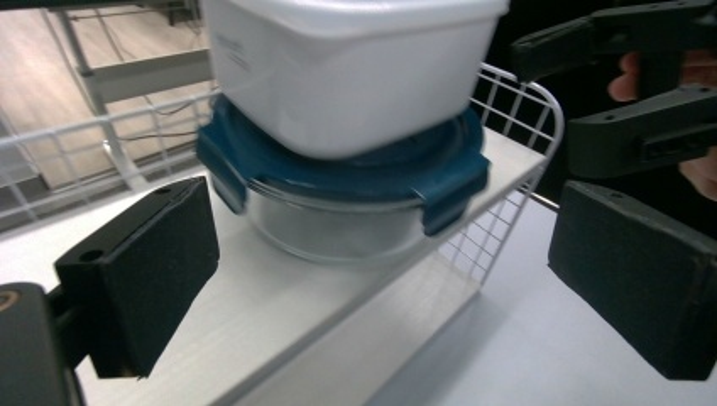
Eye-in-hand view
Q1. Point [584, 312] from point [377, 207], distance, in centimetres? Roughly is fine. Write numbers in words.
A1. forty-one centimetres

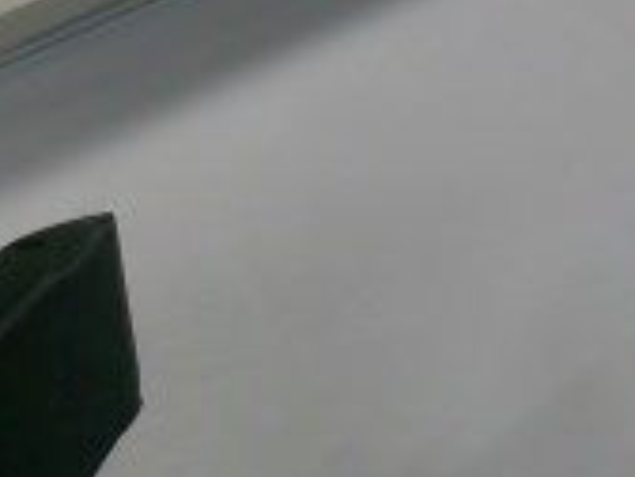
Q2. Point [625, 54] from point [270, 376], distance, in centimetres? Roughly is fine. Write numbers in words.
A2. thirteen centimetres

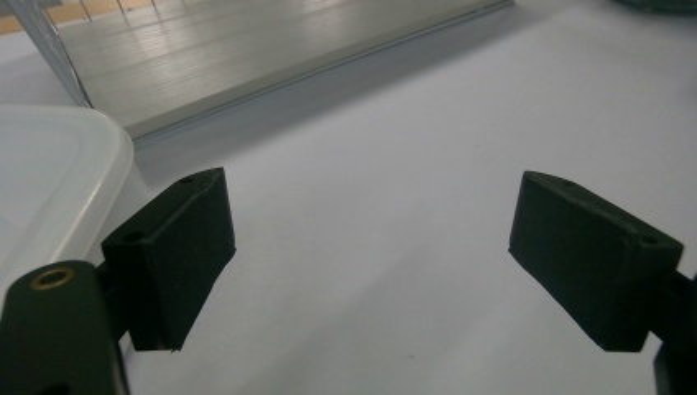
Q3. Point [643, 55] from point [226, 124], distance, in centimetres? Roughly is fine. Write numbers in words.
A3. thirty-five centimetres

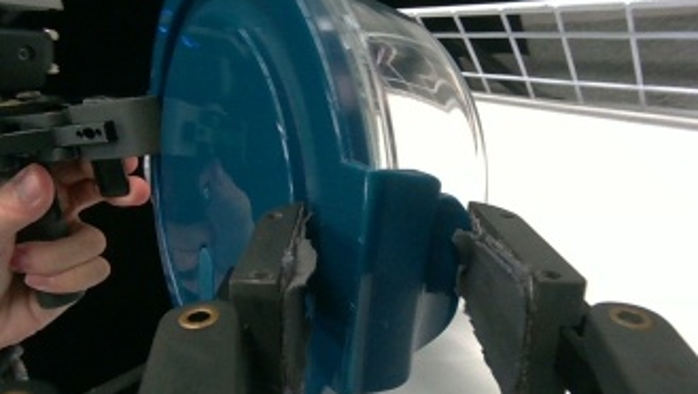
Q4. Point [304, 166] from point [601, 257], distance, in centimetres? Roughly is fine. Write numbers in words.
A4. thirty-three centimetres

